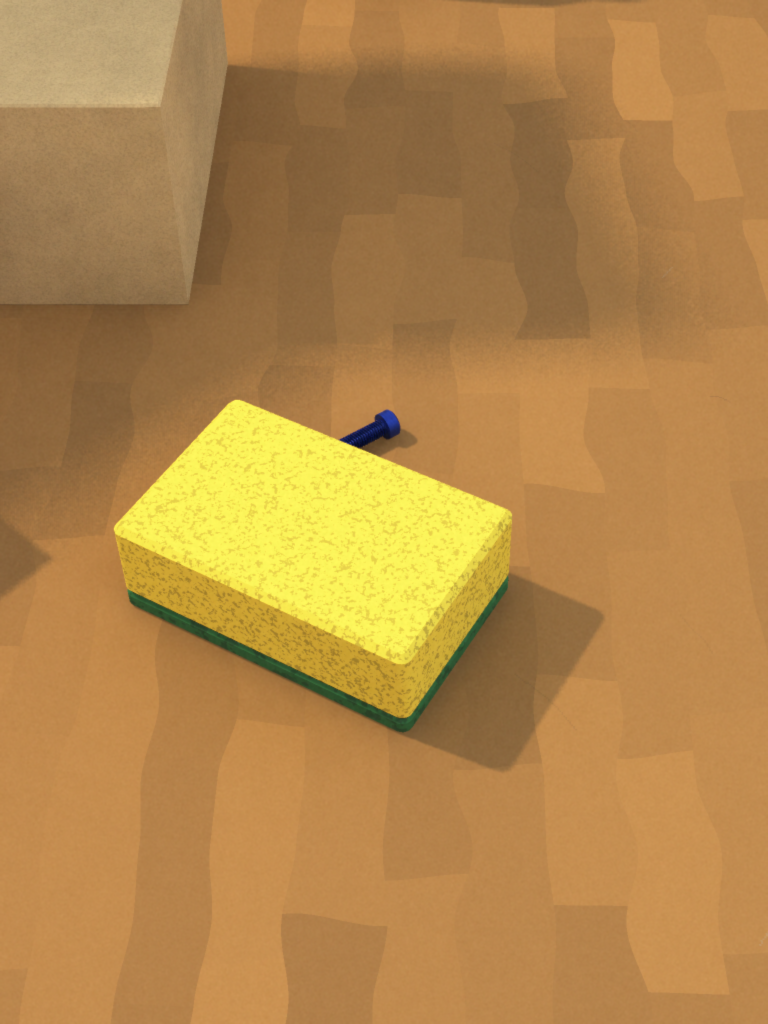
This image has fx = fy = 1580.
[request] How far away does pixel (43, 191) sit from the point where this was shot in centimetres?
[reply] 54.1
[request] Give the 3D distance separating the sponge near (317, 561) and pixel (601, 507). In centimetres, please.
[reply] 10.8
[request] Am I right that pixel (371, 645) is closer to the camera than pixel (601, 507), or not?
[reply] Yes.
